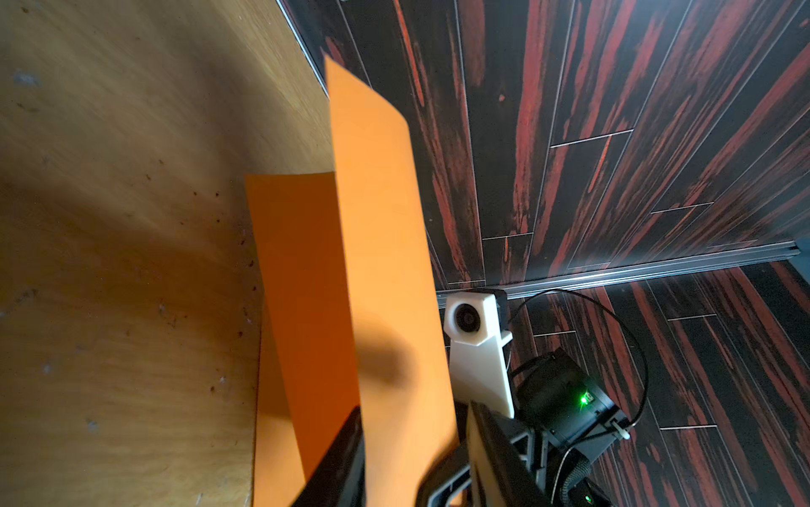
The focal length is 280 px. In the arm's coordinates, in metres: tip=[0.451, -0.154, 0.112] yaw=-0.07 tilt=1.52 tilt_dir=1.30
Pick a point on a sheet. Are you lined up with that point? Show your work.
Sheet: at (376, 219)
Spot straight below the gripper: (169, 448)
Gap right in the picture ≈ -0.048 m (as if seen from straight overhead; perspective puts the point's pixel right of the landing spot)
Gap up in the picture ≈ 0.043 m
Picture right, in the arm's axes = (cos(yaw), sin(yaw)) = (cos(-0.07), sin(-0.07)) = (0.998, -0.070)
Picture up, in the arm's axes = (-sin(yaw), cos(yaw)) = (0.070, 0.998)
Move = gap right × picture right + gap up × picture up = -0.048 × (0.998, -0.070) + 0.043 × (0.070, 0.998) = (-0.045, 0.046) m
New position = tip + move = (0.451, -0.154) + (-0.045, 0.046) = (0.406, -0.108) m
Distance to move = √((-0.045)² + 0.046²) = 0.064 m
Lined up (within 0.02 m)? 0.064 ≥ 0.02, so no
